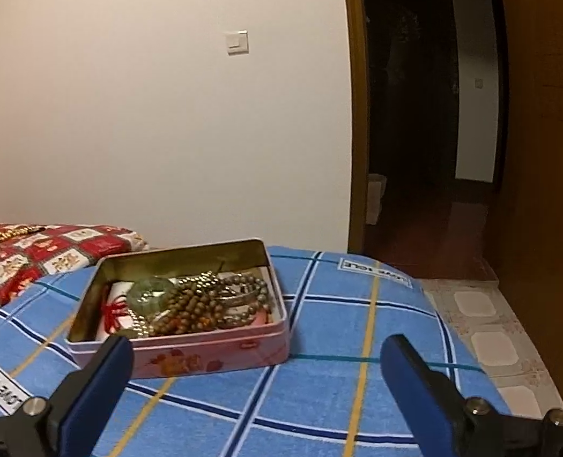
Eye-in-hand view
Give an estimate of the distance between the spot at (x=298, y=34) and the spot at (x=142, y=394). I need it in meters.

I'd say 1.27 m.

Give an estimate of the distance between the spot at (x=288, y=133) and the spot at (x=4, y=390). I need it in meters.

I'd say 1.24 m.

Give an estimate of the distance between the spot at (x=227, y=67) and the spot at (x=474, y=132). I need it in meters.

I'd say 2.38 m.

I need to know if the spot at (x=302, y=138) is closer than 0.7 m to the camera. Write 1 for yes and 0 for no.

0

Is the spot at (x=142, y=394) nearer than 0.5 m to the camera or not? Write 1 for yes and 0 for no.

1

Which one is closer to the lens, the spot at (x=288, y=133) or the spot at (x=4, y=390), in this image?

It's the spot at (x=4, y=390).

Identify the one closer to the camera: the spot at (x=298, y=34) or the spot at (x=474, y=132).

the spot at (x=298, y=34)

